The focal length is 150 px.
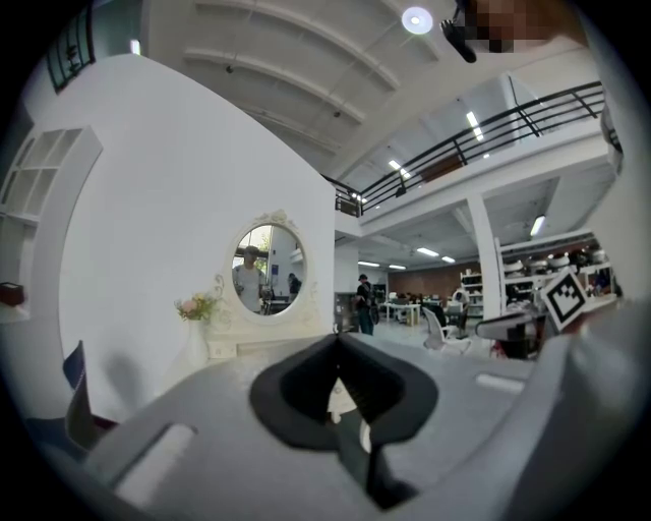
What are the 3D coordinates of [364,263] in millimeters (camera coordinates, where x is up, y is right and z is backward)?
(-158, 1087, -5030)

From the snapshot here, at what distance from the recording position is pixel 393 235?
4011 mm

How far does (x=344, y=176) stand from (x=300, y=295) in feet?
14.784

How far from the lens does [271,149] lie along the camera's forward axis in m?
0.997

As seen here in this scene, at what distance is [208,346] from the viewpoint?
0.538 metres

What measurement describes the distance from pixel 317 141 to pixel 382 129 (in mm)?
1986

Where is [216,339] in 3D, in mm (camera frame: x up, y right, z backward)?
(-395, -562, -593)

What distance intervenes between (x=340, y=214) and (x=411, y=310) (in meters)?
4.357

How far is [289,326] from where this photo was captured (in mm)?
903

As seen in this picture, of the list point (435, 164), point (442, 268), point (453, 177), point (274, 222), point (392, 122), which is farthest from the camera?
point (442, 268)

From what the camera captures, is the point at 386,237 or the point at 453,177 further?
the point at 386,237

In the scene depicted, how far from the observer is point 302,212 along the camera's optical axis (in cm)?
108.0

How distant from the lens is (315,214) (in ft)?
3.790

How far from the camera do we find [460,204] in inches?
75.53

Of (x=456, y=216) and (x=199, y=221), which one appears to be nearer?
(x=199, y=221)

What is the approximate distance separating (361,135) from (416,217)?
123.18 inches

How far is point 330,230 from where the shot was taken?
123.2 centimetres

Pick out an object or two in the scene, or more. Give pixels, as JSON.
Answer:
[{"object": "railed balcony", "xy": [489, 122]}]
